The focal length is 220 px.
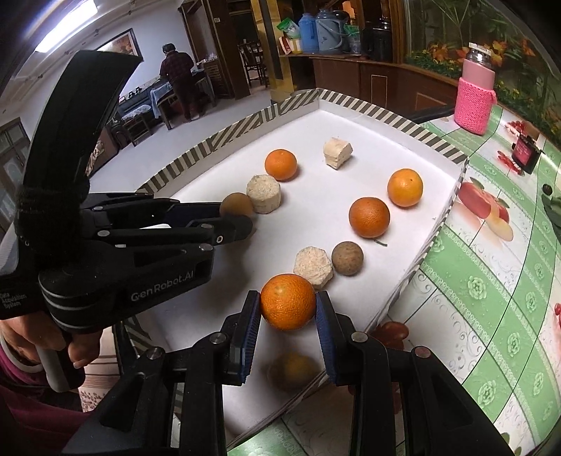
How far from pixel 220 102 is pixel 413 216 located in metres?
3.875

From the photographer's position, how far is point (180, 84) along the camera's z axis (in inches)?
85.08

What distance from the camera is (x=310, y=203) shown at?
0.599 feet

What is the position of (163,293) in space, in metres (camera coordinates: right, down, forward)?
(-0.051, 0.022, 0.077)

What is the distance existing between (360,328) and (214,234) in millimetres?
109

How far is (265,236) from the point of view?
169 millimetres

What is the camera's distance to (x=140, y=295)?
0.065m

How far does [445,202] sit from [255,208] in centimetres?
18.2

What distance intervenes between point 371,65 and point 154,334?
1.462 meters

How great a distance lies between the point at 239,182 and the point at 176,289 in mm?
145

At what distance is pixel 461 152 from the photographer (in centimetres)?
15.9

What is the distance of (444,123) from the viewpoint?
0.893 ft

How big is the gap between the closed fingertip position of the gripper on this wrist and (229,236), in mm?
57

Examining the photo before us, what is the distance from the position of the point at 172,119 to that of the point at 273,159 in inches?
149.06

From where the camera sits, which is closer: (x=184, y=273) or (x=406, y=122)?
(x=184, y=273)

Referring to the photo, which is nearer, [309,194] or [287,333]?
[287,333]

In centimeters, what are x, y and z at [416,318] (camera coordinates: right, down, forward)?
(8.8, 5.2, 12.1)

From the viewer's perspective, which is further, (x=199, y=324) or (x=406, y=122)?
(x=406, y=122)

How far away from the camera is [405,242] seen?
5.99 inches

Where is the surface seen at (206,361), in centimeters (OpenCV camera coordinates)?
(-2.7, 4.1, 6.2)

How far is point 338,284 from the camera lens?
141 millimetres

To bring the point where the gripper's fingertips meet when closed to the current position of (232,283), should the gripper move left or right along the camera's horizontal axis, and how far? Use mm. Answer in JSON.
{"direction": "left", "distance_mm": 40}

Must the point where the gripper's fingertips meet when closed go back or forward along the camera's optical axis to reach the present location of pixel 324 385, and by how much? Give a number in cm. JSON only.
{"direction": "back", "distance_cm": 2.1}

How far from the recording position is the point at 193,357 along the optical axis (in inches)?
2.47

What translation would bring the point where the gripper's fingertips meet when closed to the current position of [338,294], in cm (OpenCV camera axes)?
(3.3, -0.1, 0.8)

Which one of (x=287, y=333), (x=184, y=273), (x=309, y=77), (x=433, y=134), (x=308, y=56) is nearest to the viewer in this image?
(x=184, y=273)

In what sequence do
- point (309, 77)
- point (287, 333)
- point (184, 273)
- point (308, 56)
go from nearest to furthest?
point (184, 273) < point (287, 333) < point (308, 56) < point (309, 77)
